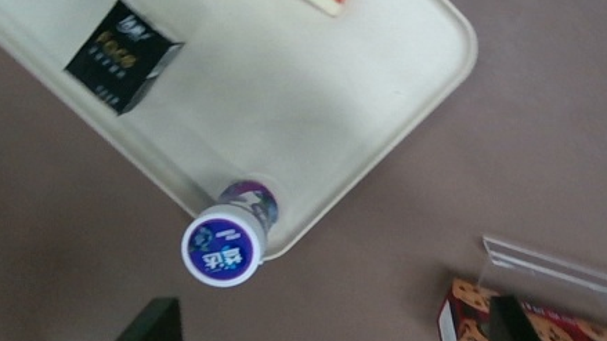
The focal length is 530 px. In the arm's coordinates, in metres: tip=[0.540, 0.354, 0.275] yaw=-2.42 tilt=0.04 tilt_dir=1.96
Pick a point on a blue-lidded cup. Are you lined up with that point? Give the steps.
Blue-lidded cup: at (223, 246)
Going straight down, the gripper lands at: (367, 128)
Error right in the image ~ -0.097 m
Error up in the image ~ -0.064 m
Image right, in the arm's axes = (cos(yaw), sin(yaw)) = (cos(-2.42), sin(-2.42)) = (-0.751, -0.661)
Image up, in the arm's axes = (-sin(yaw), cos(yaw)) = (0.661, -0.751)
Move = error right * image right + error up * image up = -0.097 * (-0.751, -0.661) + (-0.064) * (0.661, -0.751) = (0.031, 0.112) m
Goal = tip + move = (0.540, 0.354) + (0.031, 0.112) = (0.571, 0.466) m
Distance to move = sqrt(0.031**2 + 0.112**2) = 0.116 m
Lined up (within 0.02 m)? 0.116 >= 0.02, so no
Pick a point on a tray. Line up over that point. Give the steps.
Tray: at (271, 91)
Going straight down, the gripper lands at: (367, 128)
Error right in the image ~ -0.076 m
Error up in the image ~ 0.031 m
Image right, in the arm's axes = (cos(yaw), sin(yaw)) = (cos(-2.42), sin(-2.42)) = (-0.751, -0.661)
Image up, in the arm's axes = (-sin(yaw), cos(yaw)) = (0.661, -0.751)
Move = error right * image right + error up * image up = -0.076 * (-0.751, -0.661) + 0.031 * (0.661, -0.751) = (0.078, 0.027) m
Goal = tip + move = (0.540, 0.354) + (0.078, 0.027) = (0.618, 0.381) m
Distance to move = sqrt(0.078**2 + 0.027**2) = 0.083 m
Lined up before moving (within 0.02 m)? 0.083 >= 0.02, so no
